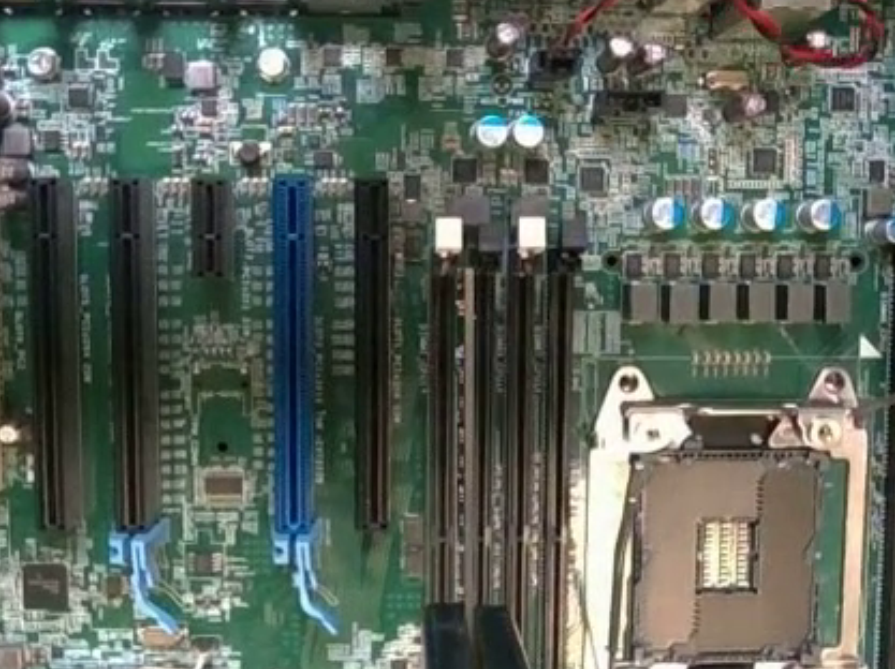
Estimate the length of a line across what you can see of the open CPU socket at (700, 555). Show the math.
Physical size ~ 8.0 cm
Opposite edges: (575, 552), (863, 561)
Apparent size = sqrt((863 - 575)**2 + (561 - 552)**2) = 288 px
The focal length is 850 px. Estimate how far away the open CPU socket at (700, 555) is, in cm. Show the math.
Distance = focal length * physical size / apparent size = 850 * 8.0 / 288 = 23.6 cm
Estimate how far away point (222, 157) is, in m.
0.22
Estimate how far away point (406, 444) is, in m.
0.23
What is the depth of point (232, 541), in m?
0.23
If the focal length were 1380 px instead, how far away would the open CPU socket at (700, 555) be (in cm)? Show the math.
Distance = focal length * physical size / apparent size = 1380 * 8.0 / 288 = 38.3 cm
